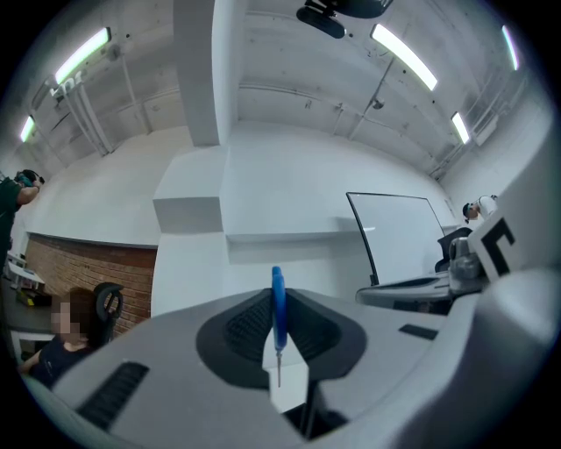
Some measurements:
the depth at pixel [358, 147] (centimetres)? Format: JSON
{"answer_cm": 171.3}

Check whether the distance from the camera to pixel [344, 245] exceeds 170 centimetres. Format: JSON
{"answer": false}

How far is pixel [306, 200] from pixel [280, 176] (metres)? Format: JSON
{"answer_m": 0.292}

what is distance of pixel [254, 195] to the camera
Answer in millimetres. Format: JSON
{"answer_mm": 900}

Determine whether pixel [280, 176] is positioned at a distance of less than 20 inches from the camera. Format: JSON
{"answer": false}

